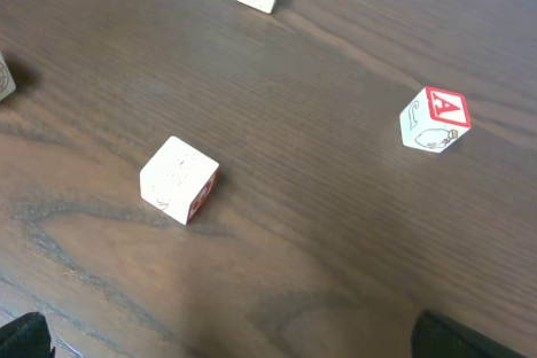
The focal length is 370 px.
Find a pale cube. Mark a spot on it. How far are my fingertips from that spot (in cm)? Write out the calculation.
Where the fingertips would meet: pixel (224, 341), depth: about 9.5 cm
Pale cube: pixel (436, 118), depth: about 23.9 cm
Ahead = object depth - fingertip depth = 23.9 - 9.5 = 14.4 cm
Right of the fingertips: about 13.7 cm
Down from the fingertips: about -9.1 cm
Total distance = sqrt(ahead^2 + right^2 + down^2) = sqrt(14.4^2 + 13.7^2 + (-9.1)^2) = 21.9 cm
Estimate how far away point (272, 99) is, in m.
0.26
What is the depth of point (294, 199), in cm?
22.7
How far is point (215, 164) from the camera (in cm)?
19.2
